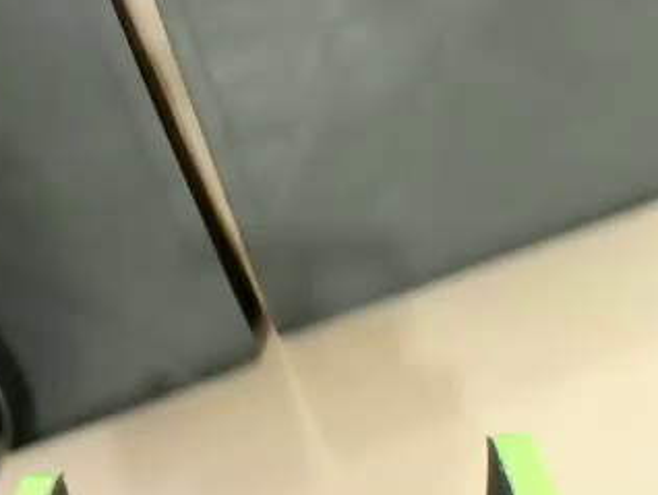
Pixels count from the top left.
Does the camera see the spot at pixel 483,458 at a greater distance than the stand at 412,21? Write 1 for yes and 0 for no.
1

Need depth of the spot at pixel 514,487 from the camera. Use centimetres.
12.0

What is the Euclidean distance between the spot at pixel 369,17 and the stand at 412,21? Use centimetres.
1.7

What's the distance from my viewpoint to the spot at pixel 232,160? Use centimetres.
28.1

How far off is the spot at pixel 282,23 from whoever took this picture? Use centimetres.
27.6

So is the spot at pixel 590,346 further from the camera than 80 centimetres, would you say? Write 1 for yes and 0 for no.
0

